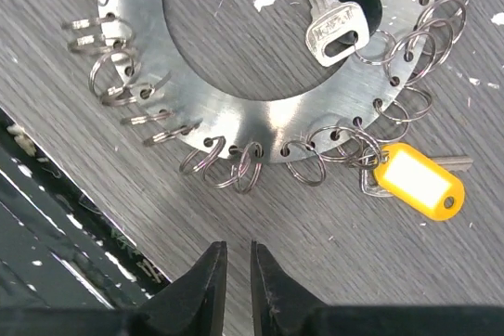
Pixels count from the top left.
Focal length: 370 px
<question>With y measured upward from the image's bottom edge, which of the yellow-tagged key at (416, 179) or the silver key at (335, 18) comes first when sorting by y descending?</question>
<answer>The silver key.</answer>
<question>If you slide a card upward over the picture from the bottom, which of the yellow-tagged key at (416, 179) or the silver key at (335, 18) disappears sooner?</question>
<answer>The yellow-tagged key.</answer>
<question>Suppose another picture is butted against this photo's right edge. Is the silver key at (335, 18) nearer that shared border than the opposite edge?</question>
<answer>Yes.</answer>
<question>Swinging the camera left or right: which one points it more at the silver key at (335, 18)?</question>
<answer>Right.</answer>
